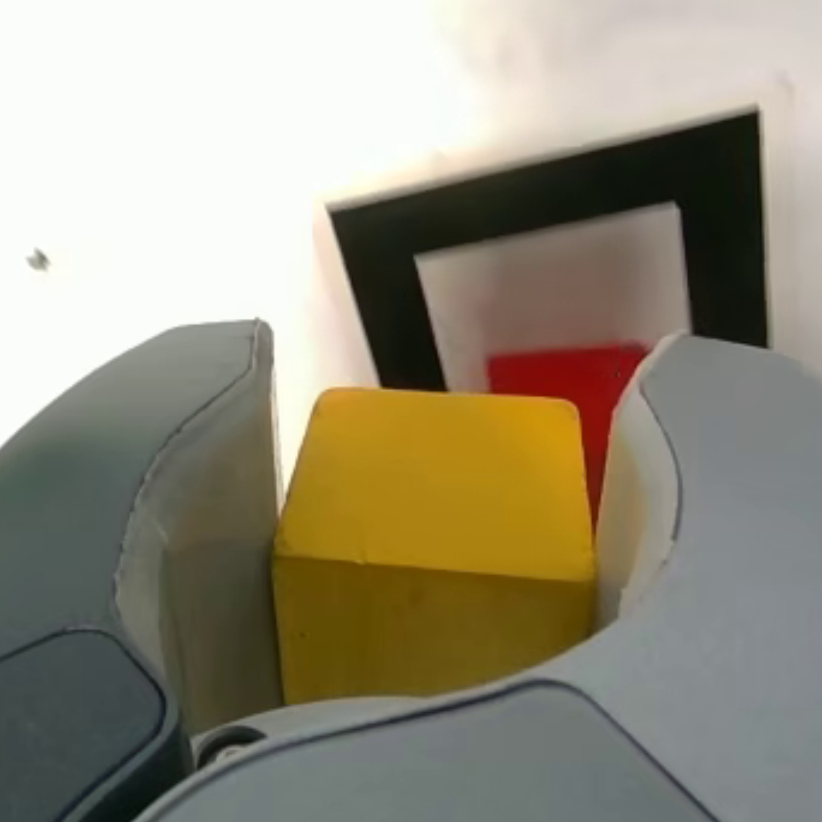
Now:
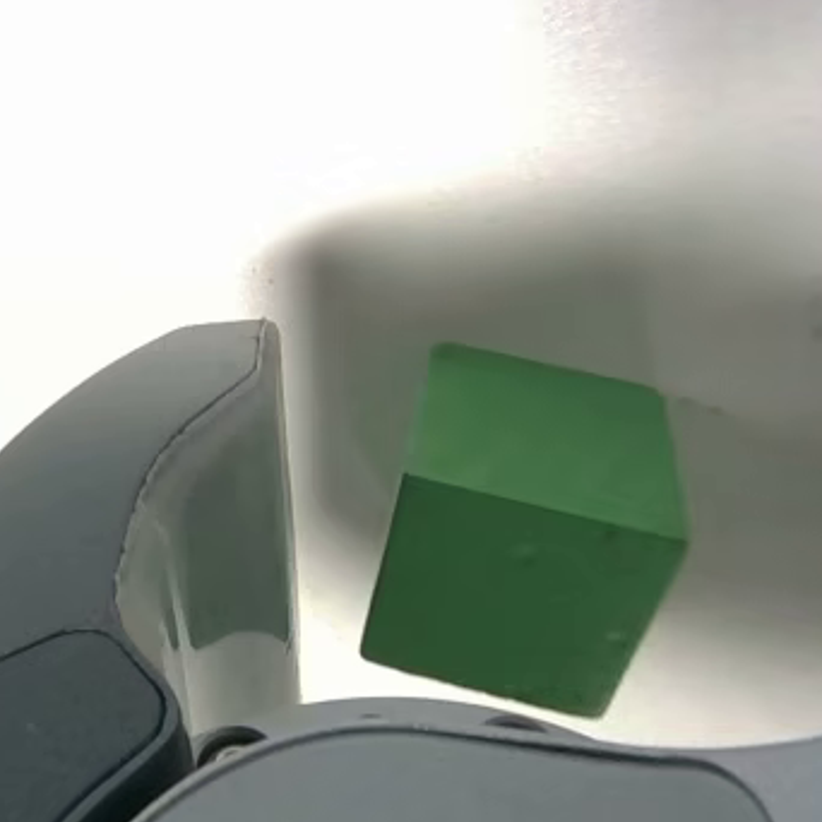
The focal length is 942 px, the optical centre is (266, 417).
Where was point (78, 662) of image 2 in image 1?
on the gripper
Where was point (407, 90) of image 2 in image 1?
out of view
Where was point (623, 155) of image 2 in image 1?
out of view
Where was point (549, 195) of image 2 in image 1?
out of view
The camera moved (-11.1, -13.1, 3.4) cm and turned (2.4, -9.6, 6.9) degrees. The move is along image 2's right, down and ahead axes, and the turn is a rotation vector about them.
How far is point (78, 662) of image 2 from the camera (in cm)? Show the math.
Same point in image 1: it moves with the camera, so can't triangulate
Depth ~ 7.2 cm
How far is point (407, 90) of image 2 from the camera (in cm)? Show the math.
Same point in image 1: out of view, so can't triangulate
Depth ~ 14.1 cm
